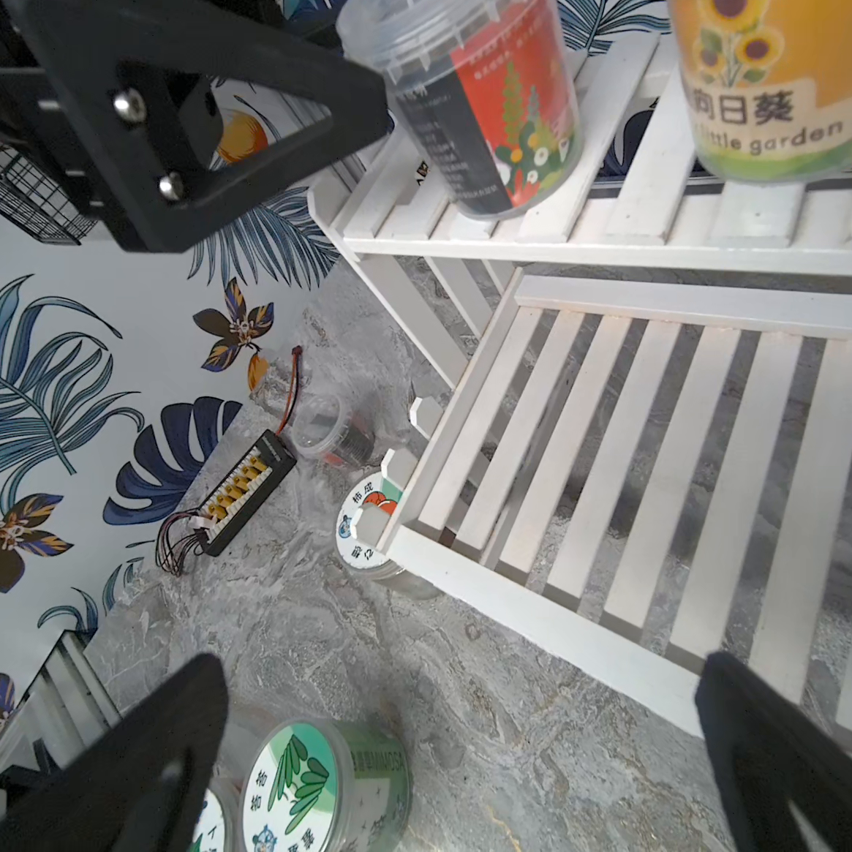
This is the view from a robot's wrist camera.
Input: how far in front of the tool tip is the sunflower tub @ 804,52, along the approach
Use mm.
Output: 61
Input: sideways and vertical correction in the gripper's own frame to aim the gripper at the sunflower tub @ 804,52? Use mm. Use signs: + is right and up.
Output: (70, 103)
